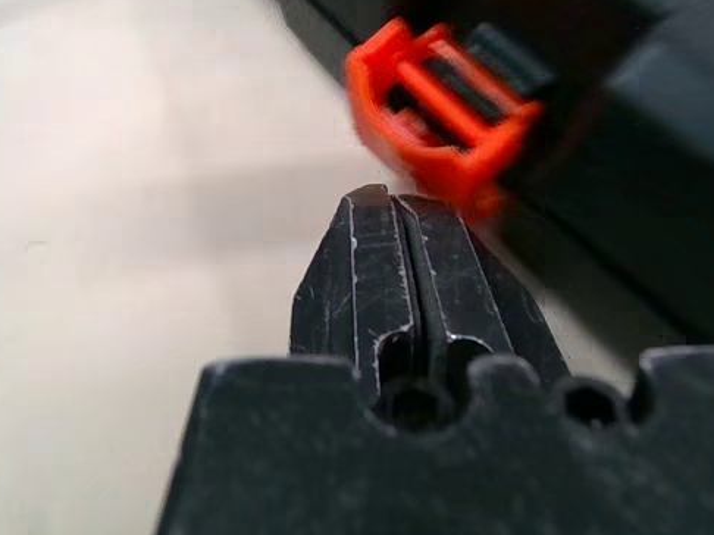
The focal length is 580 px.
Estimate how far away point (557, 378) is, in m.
0.063
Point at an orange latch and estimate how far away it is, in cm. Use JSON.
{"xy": [434, 113], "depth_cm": 9.6}
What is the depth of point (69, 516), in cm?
10.0
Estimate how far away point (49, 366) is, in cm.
11.2
